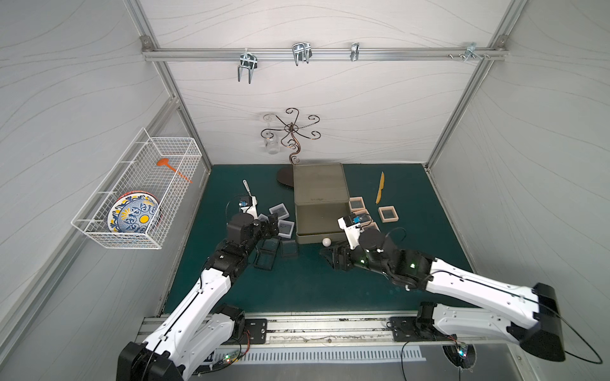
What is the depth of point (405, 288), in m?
0.51
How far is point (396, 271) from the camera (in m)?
0.54
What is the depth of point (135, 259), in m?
0.74
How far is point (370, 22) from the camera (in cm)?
76.8
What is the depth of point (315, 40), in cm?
81.1
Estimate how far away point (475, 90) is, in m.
0.93
